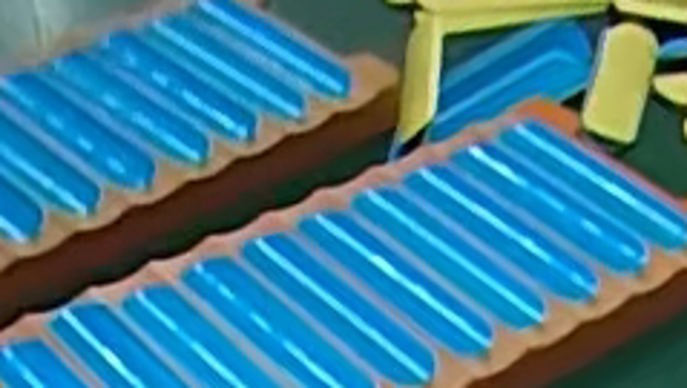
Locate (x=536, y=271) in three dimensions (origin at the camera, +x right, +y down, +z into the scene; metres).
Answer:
(0.044, 0.018, 0.387)

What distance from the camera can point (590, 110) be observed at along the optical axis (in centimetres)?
45.7

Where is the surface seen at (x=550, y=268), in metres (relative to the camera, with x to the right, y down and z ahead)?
(0.048, 0.017, 0.387)

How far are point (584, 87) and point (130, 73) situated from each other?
126mm

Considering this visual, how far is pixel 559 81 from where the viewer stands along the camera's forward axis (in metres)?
0.48

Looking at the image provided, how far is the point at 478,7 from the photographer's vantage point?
515 millimetres

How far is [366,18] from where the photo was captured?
0.56m

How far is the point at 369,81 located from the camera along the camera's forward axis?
1.503 ft

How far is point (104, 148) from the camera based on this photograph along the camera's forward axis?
42.4cm

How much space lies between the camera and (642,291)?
38.5cm

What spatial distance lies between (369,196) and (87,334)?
7.7 cm

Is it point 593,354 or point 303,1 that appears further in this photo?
point 303,1

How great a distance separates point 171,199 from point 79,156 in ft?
0.09

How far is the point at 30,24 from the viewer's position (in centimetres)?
53.4

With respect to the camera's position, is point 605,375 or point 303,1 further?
point 303,1

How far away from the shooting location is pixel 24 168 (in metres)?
0.41

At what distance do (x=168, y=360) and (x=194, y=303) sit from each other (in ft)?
0.07

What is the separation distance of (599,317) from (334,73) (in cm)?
12.3

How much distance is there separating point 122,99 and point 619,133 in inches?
5.27

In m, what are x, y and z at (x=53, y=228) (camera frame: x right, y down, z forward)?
(-0.068, 0.008, 0.400)
